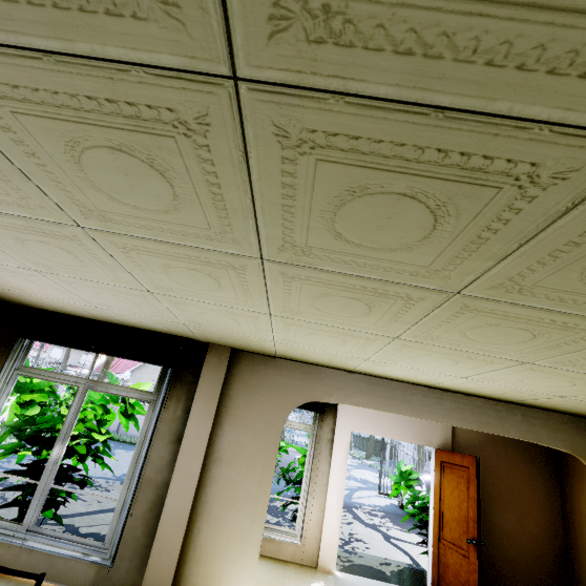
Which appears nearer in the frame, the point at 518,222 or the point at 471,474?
the point at 518,222

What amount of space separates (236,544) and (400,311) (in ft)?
11.2

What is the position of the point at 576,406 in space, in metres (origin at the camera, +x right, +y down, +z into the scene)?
(3.15, 1.26, 3.83)

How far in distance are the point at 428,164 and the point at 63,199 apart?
5.14 ft

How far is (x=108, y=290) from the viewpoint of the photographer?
2.92 metres

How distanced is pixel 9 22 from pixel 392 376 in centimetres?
429

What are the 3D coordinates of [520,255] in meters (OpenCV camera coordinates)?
(0.87, -0.14, 1.29)

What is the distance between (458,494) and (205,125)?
6328mm

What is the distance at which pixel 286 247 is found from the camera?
1575mm

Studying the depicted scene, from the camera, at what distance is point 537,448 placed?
6125 mm

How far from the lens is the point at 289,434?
64108mm

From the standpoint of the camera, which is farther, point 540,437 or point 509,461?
point 509,461

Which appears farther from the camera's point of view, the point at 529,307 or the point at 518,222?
the point at 529,307

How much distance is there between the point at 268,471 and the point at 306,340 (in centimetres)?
184

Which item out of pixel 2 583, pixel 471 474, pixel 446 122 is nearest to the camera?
pixel 446 122

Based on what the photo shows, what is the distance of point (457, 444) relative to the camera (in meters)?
6.12

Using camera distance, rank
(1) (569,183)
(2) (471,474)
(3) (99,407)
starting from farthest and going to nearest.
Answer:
(3) (99,407) > (2) (471,474) > (1) (569,183)

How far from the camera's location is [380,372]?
4112mm

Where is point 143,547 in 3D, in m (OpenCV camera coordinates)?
(-1.65, 2.80, 3.74)

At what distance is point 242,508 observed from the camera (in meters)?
3.89

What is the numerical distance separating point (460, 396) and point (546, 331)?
9.04 ft

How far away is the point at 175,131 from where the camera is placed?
3.31 ft

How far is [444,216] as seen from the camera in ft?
3.80
